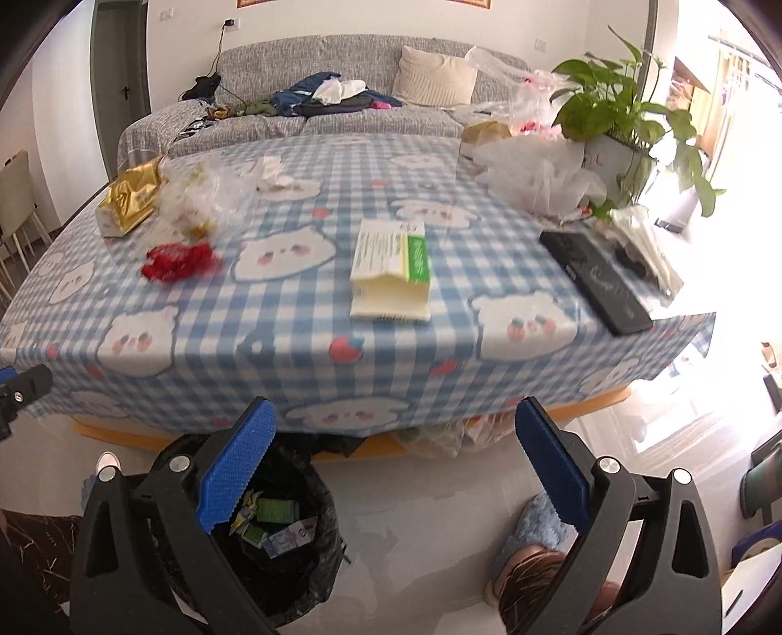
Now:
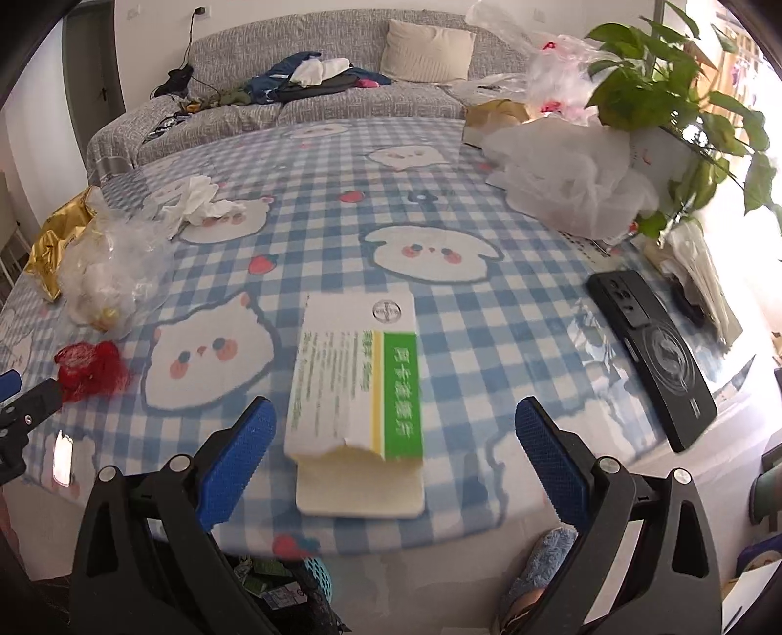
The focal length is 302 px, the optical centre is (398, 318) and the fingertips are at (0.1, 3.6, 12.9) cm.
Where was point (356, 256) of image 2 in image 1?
[385, 212]
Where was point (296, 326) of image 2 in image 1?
[350, 240]
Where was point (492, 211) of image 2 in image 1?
[477, 196]
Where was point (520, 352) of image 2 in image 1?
[489, 262]
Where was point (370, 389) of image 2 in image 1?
[400, 255]
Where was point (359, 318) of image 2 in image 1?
[393, 228]
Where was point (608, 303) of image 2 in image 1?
[554, 245]
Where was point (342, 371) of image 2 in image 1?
[384, 248]
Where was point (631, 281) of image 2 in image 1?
[575, 238]
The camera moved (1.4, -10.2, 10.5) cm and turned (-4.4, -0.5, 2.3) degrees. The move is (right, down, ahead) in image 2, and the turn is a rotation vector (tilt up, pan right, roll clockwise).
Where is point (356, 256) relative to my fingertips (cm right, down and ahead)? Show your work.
In image 1: (385, 212)
Lens distortion: too large to triangulate
Depth ≈ 22.2 cm
Right of the camera = (x − centre x) × depth / focal length = (356 − 398) × 22.2 / 302 = -3.1 cm
Down from the camera = (y − centre y) × depth / focal length = (256 − 318) × 22.2 / 302 = -4.6 cm
From the fingertips = (right, down, depth) − fingertips = (-3.1, -4.6, 22.2) − (0.1, 3.6, 12.9) = (-3.2, -8.2, 9.3) cm
If I closed now, would that point be between the fingertips? no
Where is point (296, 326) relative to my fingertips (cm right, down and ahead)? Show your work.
In image 1: (350, 240)
Lens distortion: small
Without the rotation = (350, 240) rotated by (4.4, 0.5, -2.3) degrees = (348, 217)
Disparity in y = 217 − 326 = -109 px
Pixels from centre = 217 − 318 = -101 px
Depth = (focal length × move down − pixels from centre × move ahead) / disparity = (302 × (-10.2) − (-101) × 10.5) / (-109) = (-3080.4 − (-1060.5)) / (-109) = -2019.9 / (-109) = 18.5 cm
Right of the camera ≈ -6.5 cm
Down from the camera ≈ 0.5 cm
From the fingertips = (right, down, depth) − fingertips = (-6.5, 0.5, 18.5) − (0.1, 3.6, 12.9) = (-6.6, -3.1, 5.6) cm
If I closed now, would that point be between the fingertips? no
